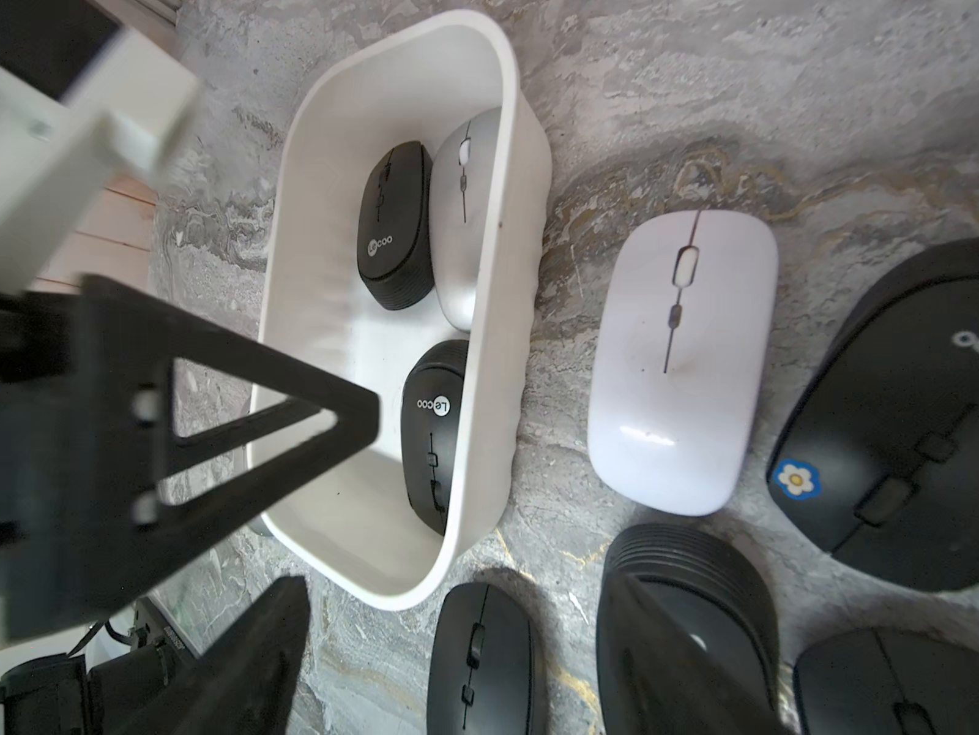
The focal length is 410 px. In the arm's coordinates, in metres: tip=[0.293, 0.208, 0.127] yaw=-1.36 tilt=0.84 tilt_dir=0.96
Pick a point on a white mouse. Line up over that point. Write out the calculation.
White mouse: pixel (695, 277)
Going straight down, the gripper lands at: (612, 507)
Gap right in the image ≈ 0.040 m
Gap up in the image ≈ 0.087 m
Image right, in the arm's axes = (cos(yaw), sin(yaw)) = (cos(-1.36), sin(-1.36)) = (0.209, -0.978)
Image up, in the arm's axes = (-sin(yaw), cos(yaw)) = (0.978, 0.209)
Move = gap right × image right + gap up × image up = 0.040 × (0.209, -0.978) + 0.087 × (0.978, 0.209) = (0.093, -0.021) m
Target = tip + move = (0.293, 0.208) + (0.093, -0.021) = (0.386, 0.187) m
Length of the move = √(0.093² + (-0.021)²) = 0.095 m
Already lined up (within 0.02 m)? 0.095 ≥ 0.02, so no
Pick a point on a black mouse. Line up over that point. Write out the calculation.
Black mouse: pixel (919, 468)
Going straight down, the gripper lands at: (612, 507)
Gap right in the image ≈ 0.092 m
Gap up in the image ≈ 0.026 m
Image right, in the arm's axes = (cos(yaw), sin(yaw)) = (cos(-1.36), sin(-1.36)) = (0.209, -0.978)
Image up, in the arm's axes = (-sin(yaw), cos(yaw)) = (0.978, 0.209)
Move = gap right × image right + gap up × image up = 0.092 × (0.209, -0.978) + 0.026 × (0.978, 0.209) = (0.045, -0.085) m
Target = tip + move = (0.293, 0.208) + (0.045, -0.085) = (0.338, 0.123) m
Length of the move = √(0.045² + (-0.085)²) = 0.096 m
Already lined up (within 0.02 m)? 0.096 ≥ 0.02, so no
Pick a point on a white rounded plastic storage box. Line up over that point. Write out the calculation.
White rounded plastic storage box: pixel (438, 72)
Going straight down, the gripper lands at: (612, 507)
Gap right in the image ≈ -0.057 m
Gap up in the image ≈ 0.190 m
Image right, in the arm's axes = (cos(yaw), sin(yaw)) = (cos(-1.36), sin(-1.36)) = (0.209, -0.978)
Image up, in the arm's axes = (-sin(yaw), cos(yaw)) = (0.978, 0.209)
Move = gap right × image right + gap up × image up = -0.057 × (0.209, -0.978) + 0.190 × (0.978, 0.209) = (0.174, 0.095) m
Target = tip + move = (0.293, 0.208) + (0.174, 0.095) = (0.467, 0.303) m
Length of the move = √(0.174² + 0.095²) = 0.198 m
Already lined up (within 0.02 m)? 0.198 ≥ 0.02, so no
